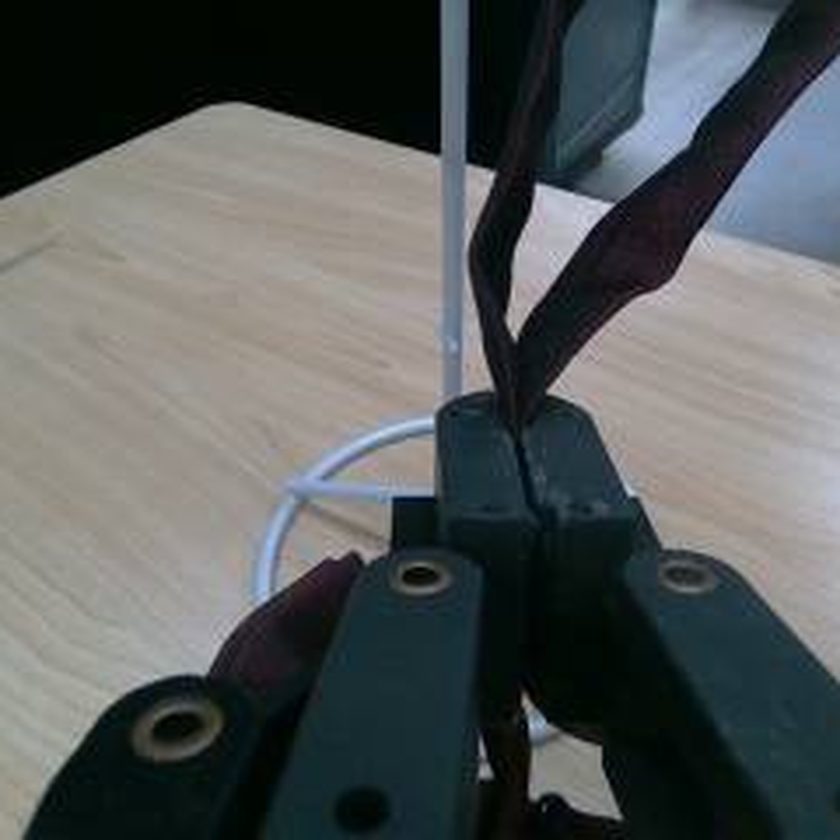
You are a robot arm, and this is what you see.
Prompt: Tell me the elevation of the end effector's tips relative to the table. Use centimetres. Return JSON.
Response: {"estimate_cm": 13.2}

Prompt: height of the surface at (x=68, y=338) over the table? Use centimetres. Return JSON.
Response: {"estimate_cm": 0.0}

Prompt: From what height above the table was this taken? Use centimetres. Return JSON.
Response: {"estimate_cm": 21.4}

